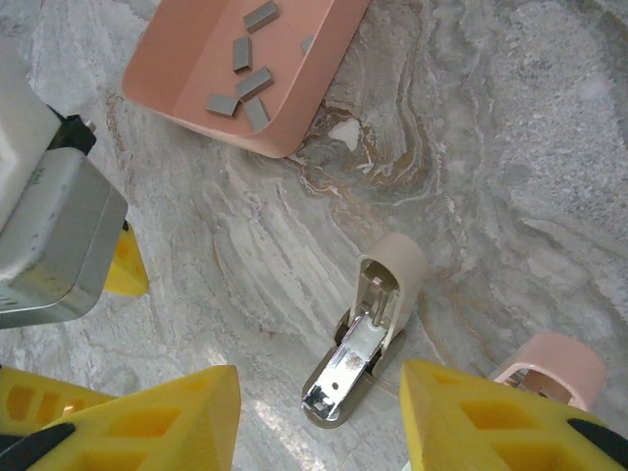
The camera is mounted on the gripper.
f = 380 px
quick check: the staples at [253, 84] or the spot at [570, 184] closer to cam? The spot at [570, 184].
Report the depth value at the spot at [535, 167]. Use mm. 190mm.
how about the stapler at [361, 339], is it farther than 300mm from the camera No.
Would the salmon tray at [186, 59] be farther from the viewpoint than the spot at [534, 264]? Yes.
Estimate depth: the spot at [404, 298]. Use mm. 139mm.
